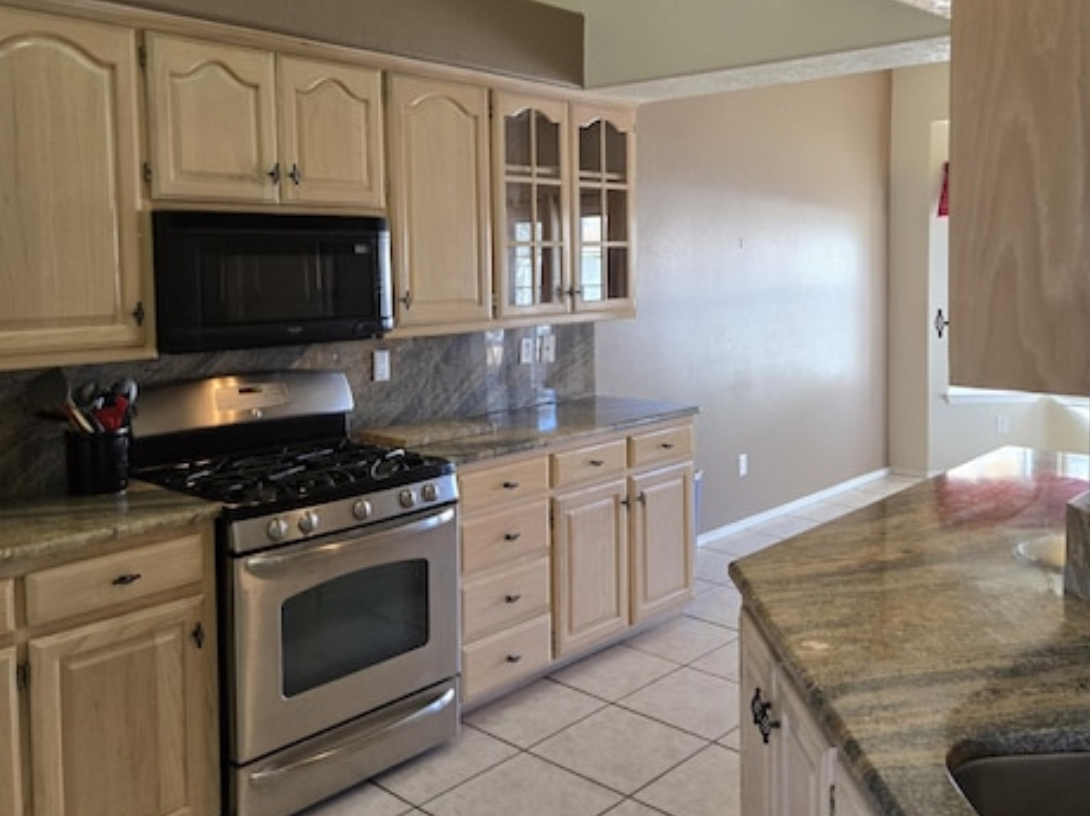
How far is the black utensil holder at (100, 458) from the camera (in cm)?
250.6
